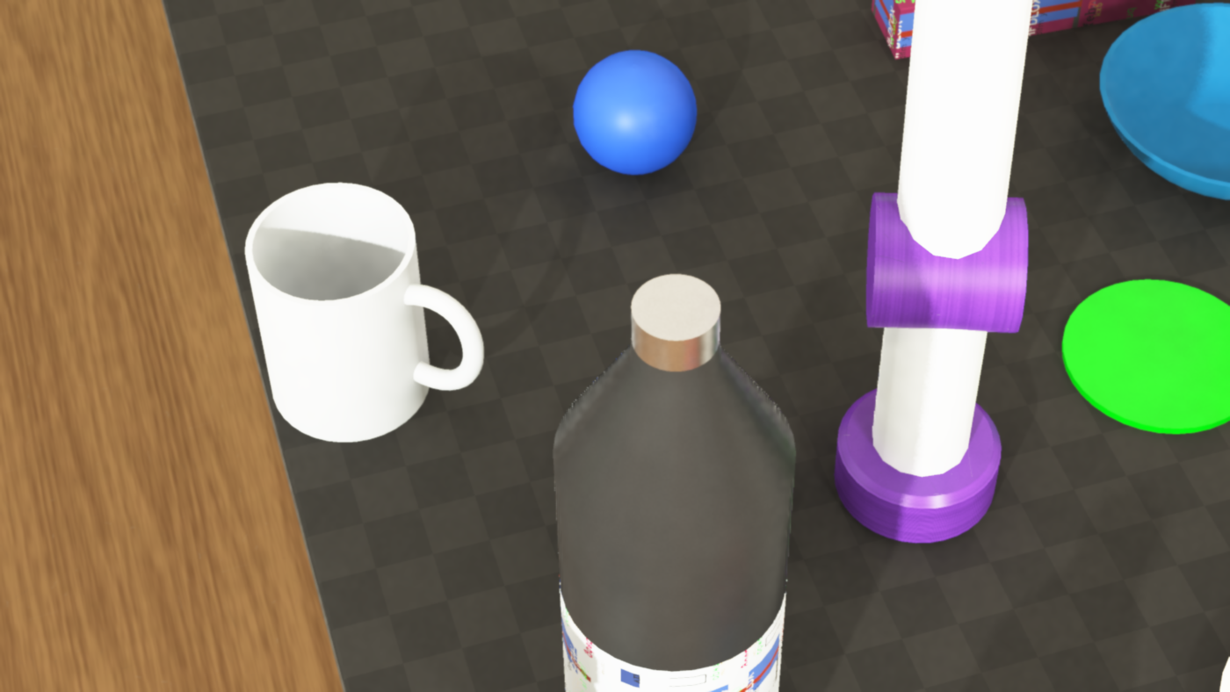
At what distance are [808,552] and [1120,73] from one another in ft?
1.17

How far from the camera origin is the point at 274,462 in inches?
89.89

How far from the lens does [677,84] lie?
1210 millimetres

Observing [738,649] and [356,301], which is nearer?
[738,649]

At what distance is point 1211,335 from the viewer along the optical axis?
116.0 centimetres

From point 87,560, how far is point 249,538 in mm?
156

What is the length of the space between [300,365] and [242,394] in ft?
4.19

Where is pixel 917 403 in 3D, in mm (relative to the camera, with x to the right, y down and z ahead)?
(136, 26, 1026)

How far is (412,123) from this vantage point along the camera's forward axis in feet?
4.19

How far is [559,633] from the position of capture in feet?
3.45

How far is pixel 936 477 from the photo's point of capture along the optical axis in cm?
106.3

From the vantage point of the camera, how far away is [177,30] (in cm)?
133.0

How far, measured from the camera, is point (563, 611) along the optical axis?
2.892ft

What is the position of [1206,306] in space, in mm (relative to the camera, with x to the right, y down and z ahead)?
(305, -21, 1173)

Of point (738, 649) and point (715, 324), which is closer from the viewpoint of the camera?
point (715, 324)

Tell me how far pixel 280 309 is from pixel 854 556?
294mm

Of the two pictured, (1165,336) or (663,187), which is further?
(663,187)

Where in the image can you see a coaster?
(1152,356)

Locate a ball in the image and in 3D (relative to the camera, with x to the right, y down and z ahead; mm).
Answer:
(634, 112), at (10, -123, 1198)
